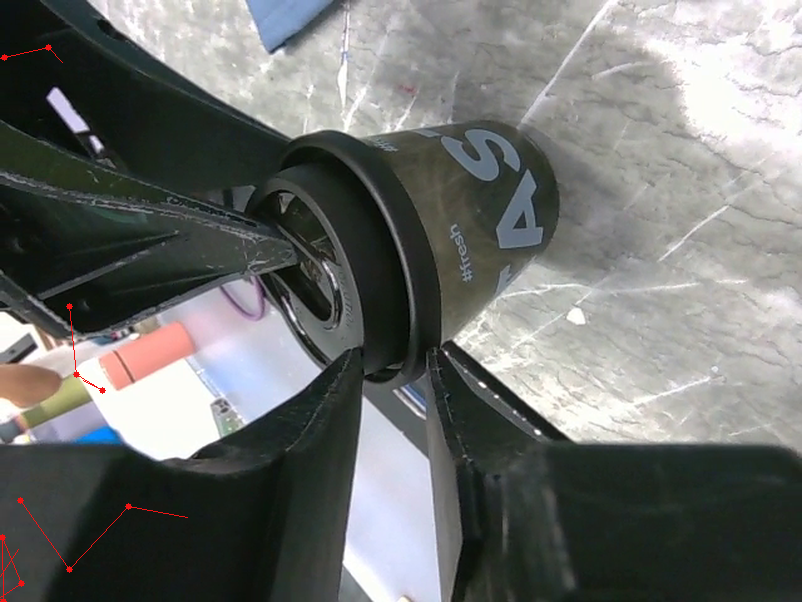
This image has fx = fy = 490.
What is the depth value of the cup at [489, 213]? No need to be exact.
around 0.17m

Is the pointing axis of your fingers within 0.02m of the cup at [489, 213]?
no

